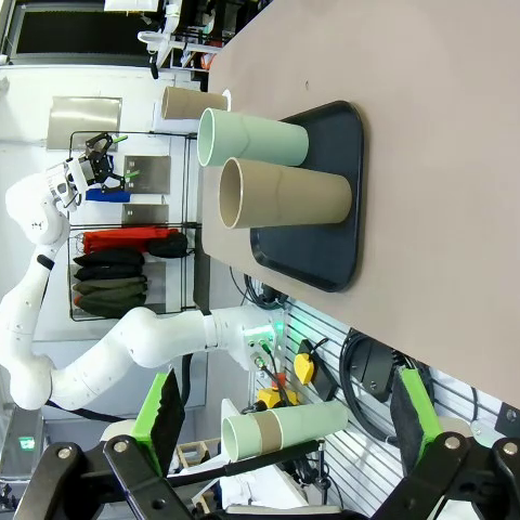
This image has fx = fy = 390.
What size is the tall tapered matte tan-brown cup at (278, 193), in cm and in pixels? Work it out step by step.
Real size ≈ 17.1 cm
Opposite edges: (219, 193), (351, 193)
Size in the image = 351 − 219 = 132 px
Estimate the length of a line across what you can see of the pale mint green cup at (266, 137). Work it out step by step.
Real size ≈ 17.0 cm
Opposite edges: (198, 137), (307, 137)
Size in the image = 307 − 198 = 109 px
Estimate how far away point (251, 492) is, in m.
1.062
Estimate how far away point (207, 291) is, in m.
4.277
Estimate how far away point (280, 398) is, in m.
0.945
